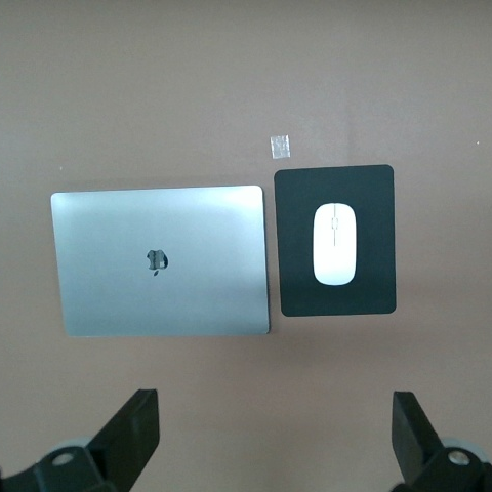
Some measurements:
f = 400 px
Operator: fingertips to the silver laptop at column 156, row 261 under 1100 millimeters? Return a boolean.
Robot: True
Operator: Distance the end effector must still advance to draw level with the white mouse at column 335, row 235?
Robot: 0.394 meters along the approach axis.
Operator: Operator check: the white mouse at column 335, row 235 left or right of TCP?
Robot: Right, no doubt.
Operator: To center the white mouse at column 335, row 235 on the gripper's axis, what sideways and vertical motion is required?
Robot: You'd move 0.057 meters to the right and 0.049 meters up.
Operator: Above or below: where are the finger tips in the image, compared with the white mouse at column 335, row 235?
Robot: In the image, the finger tips are below the white mouse at column 335, row 235.
